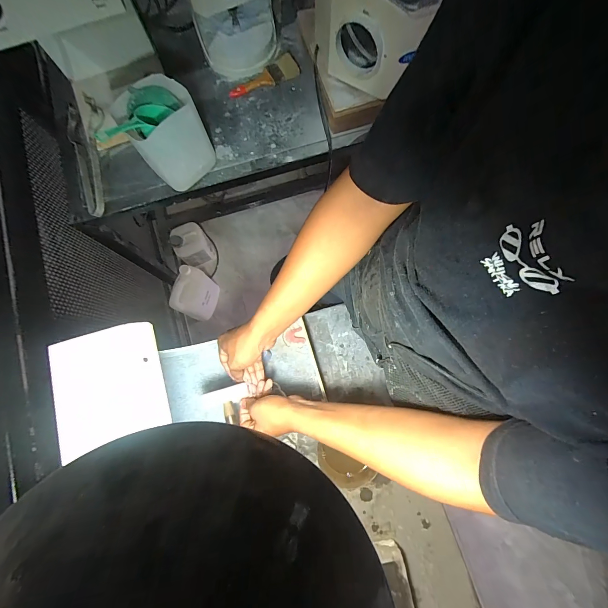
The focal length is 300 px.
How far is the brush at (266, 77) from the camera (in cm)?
83.2
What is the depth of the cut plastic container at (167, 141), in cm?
70.0
